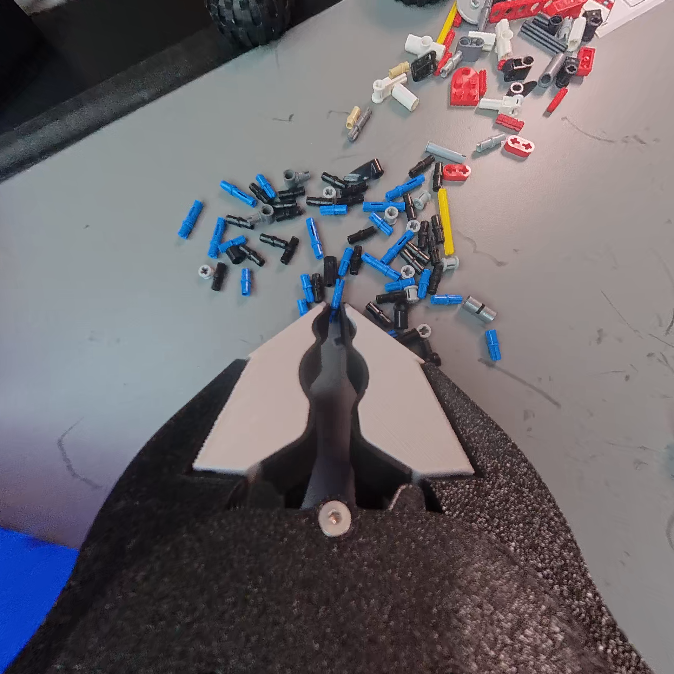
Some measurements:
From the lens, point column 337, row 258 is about 162 millimetres away.
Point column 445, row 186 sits 166 millimetres from the camera.
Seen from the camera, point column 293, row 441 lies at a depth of 70 millimetres.
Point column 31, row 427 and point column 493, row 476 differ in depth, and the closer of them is point column 493, row 476.
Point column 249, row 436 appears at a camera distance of 71 millimetres.
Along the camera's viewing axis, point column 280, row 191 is 165 millimetres out.
